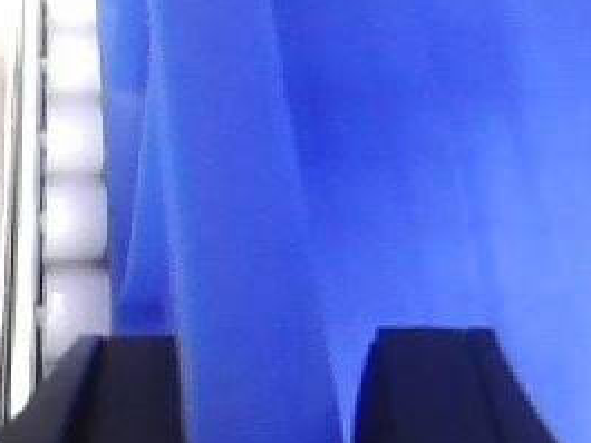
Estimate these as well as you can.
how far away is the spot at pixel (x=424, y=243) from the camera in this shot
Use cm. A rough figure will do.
31 centimeters
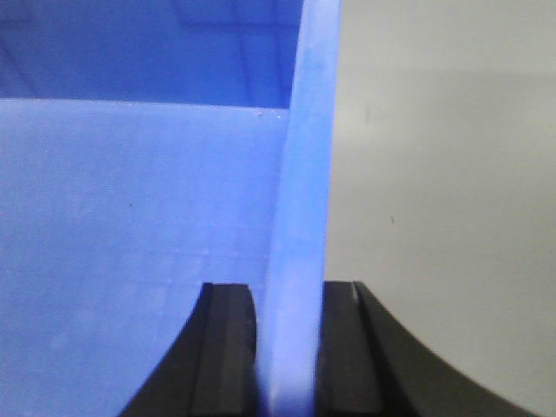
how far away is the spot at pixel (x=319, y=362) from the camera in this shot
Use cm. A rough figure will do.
9 centimeters
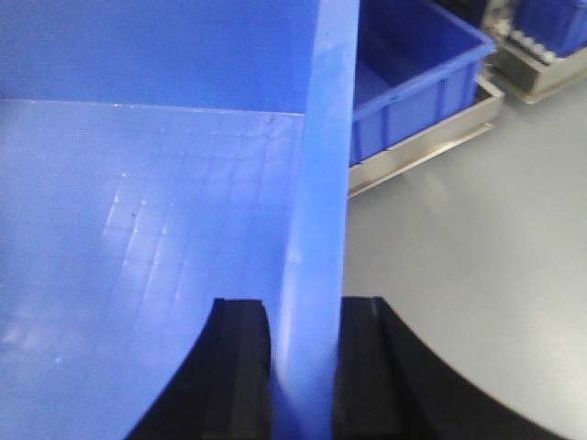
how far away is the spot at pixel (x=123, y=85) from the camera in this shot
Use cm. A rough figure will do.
34 centimeters
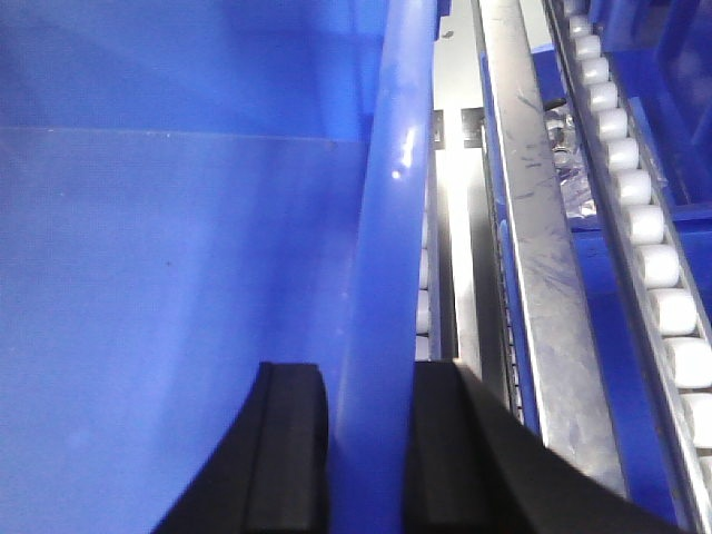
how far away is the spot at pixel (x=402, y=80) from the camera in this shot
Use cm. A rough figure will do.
18 centimeters
